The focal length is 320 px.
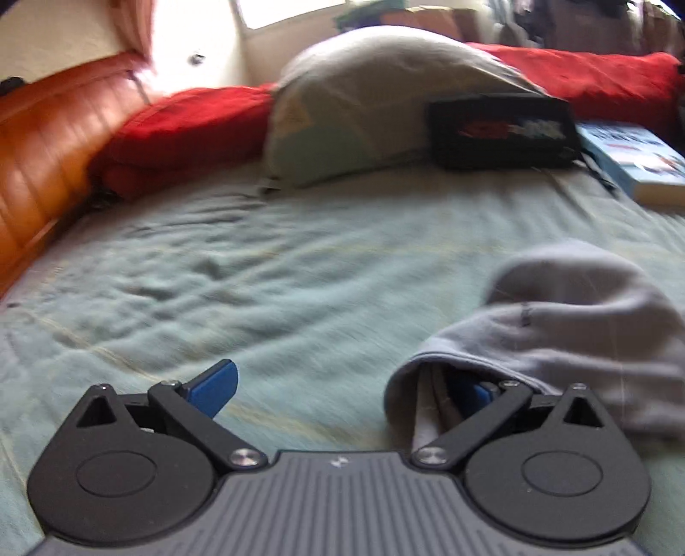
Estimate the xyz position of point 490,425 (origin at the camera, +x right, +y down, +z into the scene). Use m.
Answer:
(0.039, 0.035, 0.070)

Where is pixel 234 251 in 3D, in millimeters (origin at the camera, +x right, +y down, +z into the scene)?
(-101, -37, 299)

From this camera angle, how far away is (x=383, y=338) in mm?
177

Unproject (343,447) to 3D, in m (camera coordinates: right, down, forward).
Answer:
(0.002, 0.071, 0.130)

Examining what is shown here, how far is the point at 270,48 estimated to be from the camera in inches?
68.71

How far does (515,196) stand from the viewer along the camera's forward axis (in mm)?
271

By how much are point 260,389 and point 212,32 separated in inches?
89.05

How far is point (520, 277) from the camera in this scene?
0.136 meters

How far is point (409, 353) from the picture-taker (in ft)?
0.540

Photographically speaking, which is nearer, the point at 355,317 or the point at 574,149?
the point at 355,317

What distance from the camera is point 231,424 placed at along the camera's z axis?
0.149 metres

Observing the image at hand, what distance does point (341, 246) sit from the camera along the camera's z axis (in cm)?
26.4

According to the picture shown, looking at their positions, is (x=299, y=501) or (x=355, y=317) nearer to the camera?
(x=299, y=501)

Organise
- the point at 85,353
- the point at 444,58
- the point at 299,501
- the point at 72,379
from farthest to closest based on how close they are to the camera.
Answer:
the point at 444,58
the point at 85,353
the point at 72,379
the point at 299,501

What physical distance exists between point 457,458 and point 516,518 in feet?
0.073

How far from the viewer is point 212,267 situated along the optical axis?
0.284 m

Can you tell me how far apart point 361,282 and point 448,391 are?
0.395ft

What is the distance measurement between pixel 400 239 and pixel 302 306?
0.098 m

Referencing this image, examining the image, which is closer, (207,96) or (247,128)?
(247,128)

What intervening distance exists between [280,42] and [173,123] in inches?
69.37

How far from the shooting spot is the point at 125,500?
0.040 metres

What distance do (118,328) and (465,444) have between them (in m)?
0.289

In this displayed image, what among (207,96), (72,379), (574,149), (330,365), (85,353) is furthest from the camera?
(207,96)
